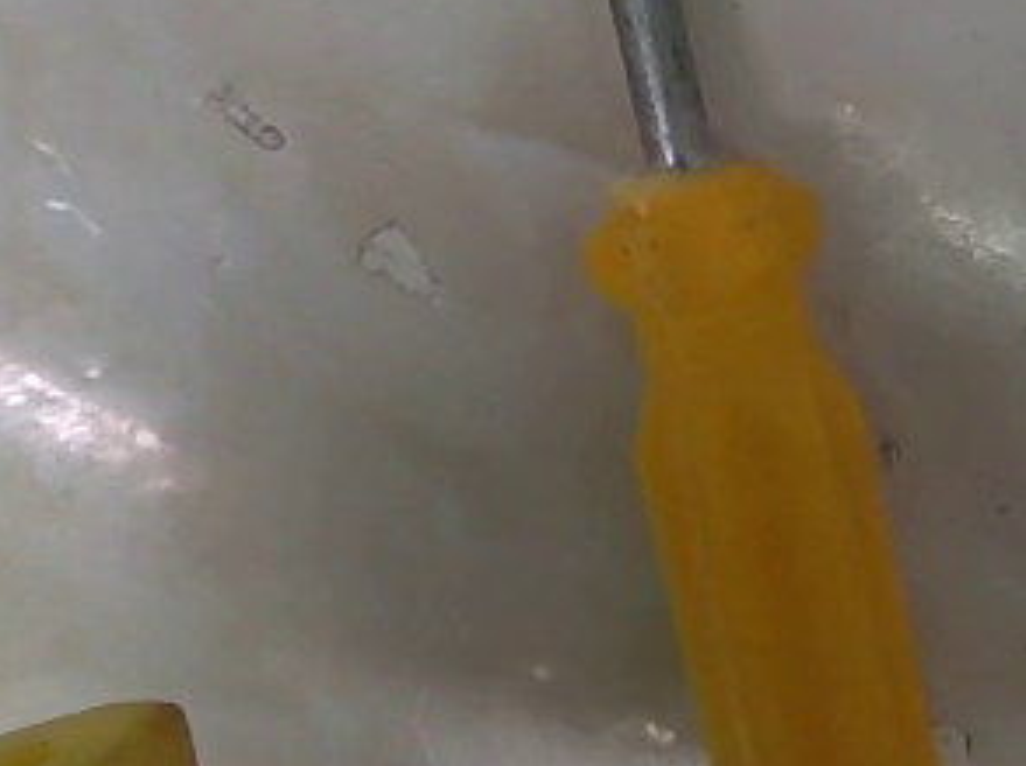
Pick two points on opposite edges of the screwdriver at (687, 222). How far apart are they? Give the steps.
Real size: about 1.7 cm
Edges: (590, 246), (808, 193)
Apparent size = sqrt((808 - 590)^2 + (246 - 193)^2) = 224 px
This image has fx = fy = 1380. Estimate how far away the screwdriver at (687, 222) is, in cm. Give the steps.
Depth = focal length * real size / apparent size = 1380 * 1.7 / 224 = 10.5 cm
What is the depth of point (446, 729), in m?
0.12
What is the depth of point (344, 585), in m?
0.12
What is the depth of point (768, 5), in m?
0.11
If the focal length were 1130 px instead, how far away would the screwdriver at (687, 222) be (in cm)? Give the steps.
Depth = focal length * real size / apparent size = 1130 * 1.7 / 224 = 8.6 cm
